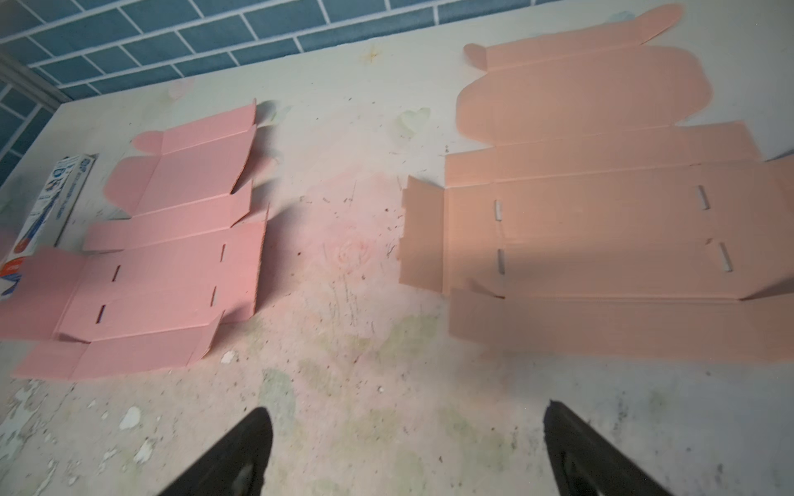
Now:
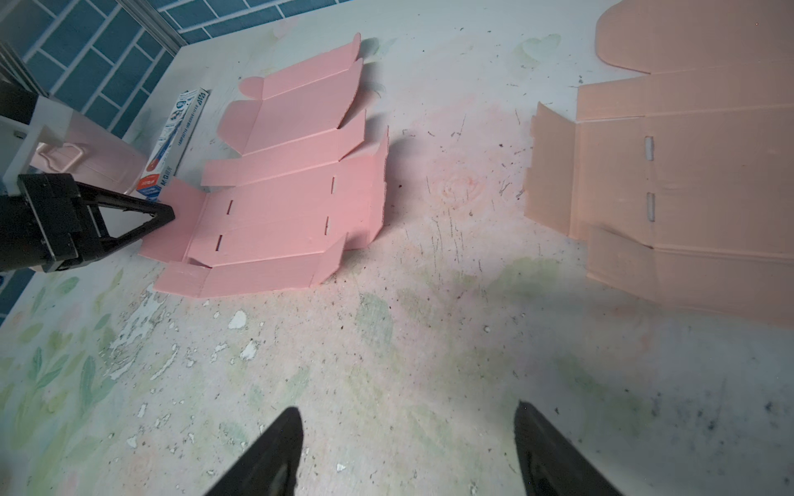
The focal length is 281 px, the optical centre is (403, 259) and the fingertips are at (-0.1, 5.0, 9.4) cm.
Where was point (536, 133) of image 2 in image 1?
[407, 204]
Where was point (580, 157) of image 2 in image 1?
[448, 219]
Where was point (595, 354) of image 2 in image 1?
[467, 400]
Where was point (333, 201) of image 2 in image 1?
[222, 270]
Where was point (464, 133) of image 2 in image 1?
[355, 199]
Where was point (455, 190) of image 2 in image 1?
[348, 255]
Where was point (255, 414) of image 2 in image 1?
out of view
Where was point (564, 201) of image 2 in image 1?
[436, 261]
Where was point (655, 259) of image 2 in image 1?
[505, 308]
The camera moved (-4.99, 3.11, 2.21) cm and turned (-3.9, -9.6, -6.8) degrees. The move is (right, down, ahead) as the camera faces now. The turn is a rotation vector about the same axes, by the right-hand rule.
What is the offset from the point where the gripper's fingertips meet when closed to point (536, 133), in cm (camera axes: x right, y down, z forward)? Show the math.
In image 1: (407, 204)
Lens distortion: small
Without the rotation = (407, 204) rotated by (3.9, 9.6, 6.8) degrees = (463, 186)
Shift in x = 463 - 536 = -73 px
Pixels from centre = 463 - 403 = 60 px
Depth = (focal length * move right - pixels from centre * move ahead) / shift = (281 * (-4.99) - 60 * 2.21) / (-73) = (-1402.19 - 132.6) / (-73) = -1534.79 / (-73) = 21.0 cm
Right of the camera ~ 10.0 cm
Down from the camera ~ -8.8 cm
Offset = (right, down, depth) - fingertips = (10.0, -8.8, 21.0) - (-0.1, 5.0, 9.4) = (10.1, -13.8, 11.6) cm
Between the fingers? no
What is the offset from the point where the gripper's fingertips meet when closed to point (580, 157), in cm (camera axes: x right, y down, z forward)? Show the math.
In image 1: (448, 219)
Lens distortion: small
Without the rotation = (448, 219) rotated by (3.9, 9.6, 6.8) degrees = (505, 206)
Shift in x = 505 - 580 = -75 px
Pixels from centre = 505 - 403 = 102 px
Depth = (focal length * move right - pixels from centre * move ahead) / shift = (281 * (-4.99) - 102 * 2.21) / (-75) = (-1402.19 - 225.42) / (-75) = -1627.61 / (-75) = 21.7 cm
Right of the camera ~ 13.7 cm
Down from the camera ~ -7.4 cm
Offset = (right, down, depth) - fingertips = (13.7, -7.4, 21.7) - (-0.1, 5.0, 9.4) = (13.8, -12.4, 12.3) cm
Between the fingers? no
